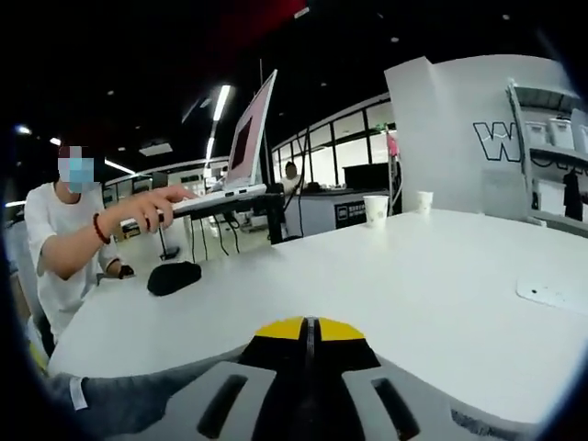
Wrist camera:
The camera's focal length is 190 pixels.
Query: Looking at this photo, what's the depth of the surface at (377, 344)? Answer in a sentence.
Result: The camera is 0.132 metres from the surface at (377, 344).
Query: If I'm looking through this camera, how far away is the surface at (222, 118)? Answer in a sentence.
Result: The surface at (222, 118) sits about 3.313 metres away.
Query: Distance of the surface at (358, 257) from the lens? Tell me briefly.
Result: Around 0.322 metres.
Query: Depth estimate for the surface at (375, 225), please. Answer in a sentence.
Result: Its depth is about 0.497 metres.
Query: Which one is closer to the lens, the surface at (327, 339) or the surface at (322, 209), in this image? Answer in a sentence.
Result: The surface at (327, 339) is closer.
Query: Depth to the surface at (176, 195), please. Tell me briefly.
Result: Approximately 0.265 metres.
Query: distance between the surface at (377, 344) and the surface at (327, 339)? Tell me briefly.
Result: Around 0.080 metres, point to point.
